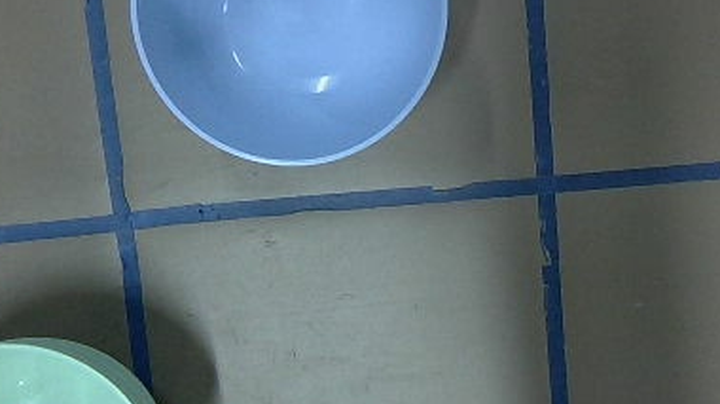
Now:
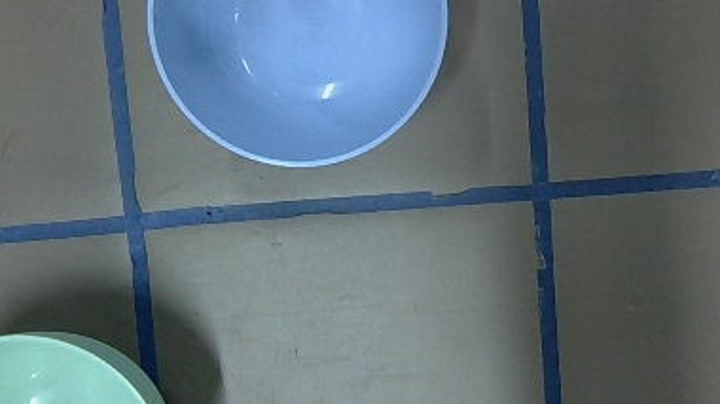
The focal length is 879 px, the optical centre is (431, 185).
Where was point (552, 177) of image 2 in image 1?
[557, 170]
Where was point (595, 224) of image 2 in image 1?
[602, 219]
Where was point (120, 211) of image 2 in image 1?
[108, 210]
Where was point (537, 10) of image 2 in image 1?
out of view
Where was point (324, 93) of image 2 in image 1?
[319, 87]
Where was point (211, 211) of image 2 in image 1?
[202, 209]
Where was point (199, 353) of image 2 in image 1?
[194, 356]
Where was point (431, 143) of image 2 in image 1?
[430, 136]
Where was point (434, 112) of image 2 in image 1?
[434, 104]
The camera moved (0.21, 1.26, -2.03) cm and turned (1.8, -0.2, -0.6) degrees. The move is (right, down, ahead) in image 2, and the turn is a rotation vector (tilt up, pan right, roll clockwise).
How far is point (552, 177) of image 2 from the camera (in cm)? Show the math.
Match in image 1: (557, 170)
Lens distortion: small
Corrected for the turn = (557, 170) rotated by (-1.8, 0.2, 0.6) degrees = (560, 199)
Shift in y = 199 - 177 = 22 px
Pixels from centre = 199 - 185 = 14 px
Depth = (focal length × move down - pixels from centre × move ahead) / shift = (879 × 1.26 - 14 × (-2.03)) / 22 = (1107.54 - (-28.42)) / 22 = 1135.96 / 22 = 51.6 cm
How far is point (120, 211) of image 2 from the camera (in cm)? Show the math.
Match in image 1: (108, 210)
Lens distortion: small
Corrected for the turn = (108, 210) rotated by (-1.8, 0.2, 0.6) degrees = (111, 234)
Shift in y = 234 - 211 = 23 px
Pixels from centre = 234 - 185 = 49 px
Depth = (focal length × move down - pixels from centre × move ahead) / shift = (879 × 1.26 - 49 × (-2.03)) / 23 = (1107.54 - (-99.47)) / 23 = 1207.01 / 23 = 52.5 cm
